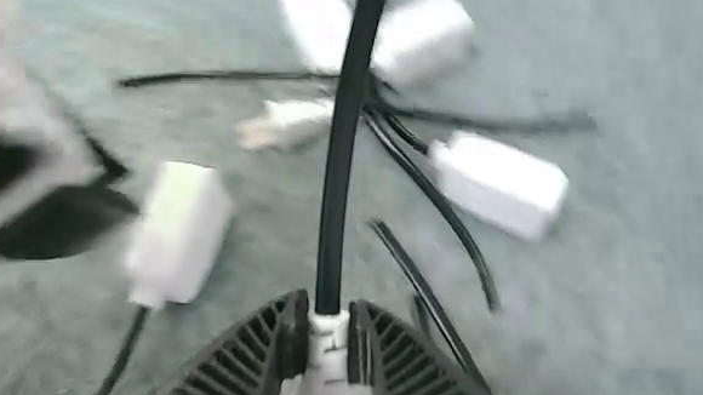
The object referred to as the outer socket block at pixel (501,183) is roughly 2.5 inches long.
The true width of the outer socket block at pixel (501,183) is 1.4 inches.
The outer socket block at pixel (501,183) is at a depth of 9.4 inches.
